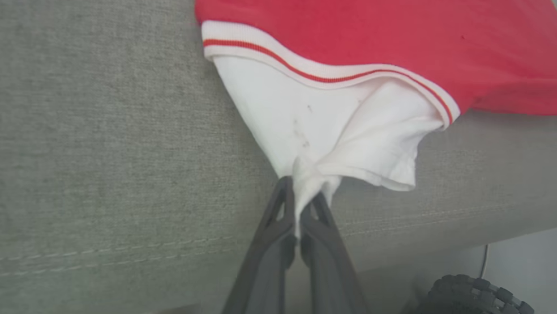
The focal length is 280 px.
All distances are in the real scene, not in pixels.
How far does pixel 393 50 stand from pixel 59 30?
7.34 inches

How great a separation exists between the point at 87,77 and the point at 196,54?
0.051m

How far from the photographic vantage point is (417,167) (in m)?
0.184

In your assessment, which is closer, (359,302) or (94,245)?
(359,302)

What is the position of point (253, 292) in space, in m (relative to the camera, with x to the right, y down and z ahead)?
(-0.005, 0.030, 0.062)

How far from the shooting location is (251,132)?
0.154 metres

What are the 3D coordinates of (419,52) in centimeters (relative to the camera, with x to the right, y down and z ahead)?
(10.2, -7.6, 19.0)

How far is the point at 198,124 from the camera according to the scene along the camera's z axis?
147mm

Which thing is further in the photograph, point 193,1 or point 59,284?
point 193,1

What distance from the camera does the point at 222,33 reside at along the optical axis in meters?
0.136

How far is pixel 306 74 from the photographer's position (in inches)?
6.05

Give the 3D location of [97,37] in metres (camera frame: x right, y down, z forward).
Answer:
(-0.086, -0.057, 0.140)

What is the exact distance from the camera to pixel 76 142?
0.429 feet

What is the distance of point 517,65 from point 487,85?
0.077m

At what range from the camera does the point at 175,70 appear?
148mm

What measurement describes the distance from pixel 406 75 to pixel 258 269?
0.145 m

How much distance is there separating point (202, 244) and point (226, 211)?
2.0cm

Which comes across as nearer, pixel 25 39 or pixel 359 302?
pixel 359 302

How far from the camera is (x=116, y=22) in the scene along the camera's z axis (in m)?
0.144

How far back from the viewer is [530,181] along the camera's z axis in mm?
232

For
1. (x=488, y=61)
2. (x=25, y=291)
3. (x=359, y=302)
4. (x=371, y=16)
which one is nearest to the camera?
(x=359, y=302)

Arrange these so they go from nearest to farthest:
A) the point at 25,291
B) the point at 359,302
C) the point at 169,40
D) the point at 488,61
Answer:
the point at 359,302, the point at 25,291, the point at 169,40, the point at 488,61

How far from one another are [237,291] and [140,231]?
90 millimetres
